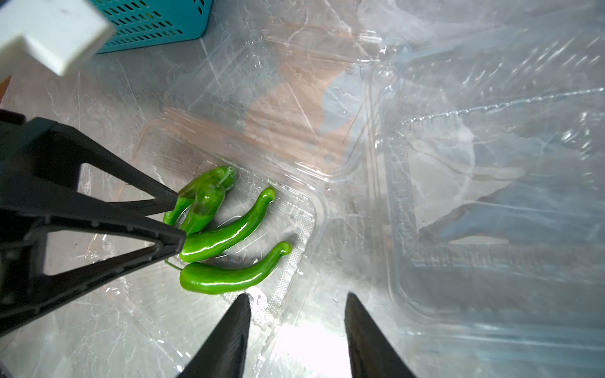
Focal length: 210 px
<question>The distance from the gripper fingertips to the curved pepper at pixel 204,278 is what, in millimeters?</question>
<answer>119</answer>
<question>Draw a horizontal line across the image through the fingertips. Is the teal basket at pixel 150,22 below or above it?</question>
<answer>above</answer>
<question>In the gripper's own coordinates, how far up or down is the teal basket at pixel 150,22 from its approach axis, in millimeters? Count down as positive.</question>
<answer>-133</answer>
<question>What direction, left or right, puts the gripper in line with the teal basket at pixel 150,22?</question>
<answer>left</answer>
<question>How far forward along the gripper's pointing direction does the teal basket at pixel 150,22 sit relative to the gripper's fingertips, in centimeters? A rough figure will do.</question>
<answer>22</answer>
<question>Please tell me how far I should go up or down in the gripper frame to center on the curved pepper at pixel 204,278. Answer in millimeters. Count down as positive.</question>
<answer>60</answer>
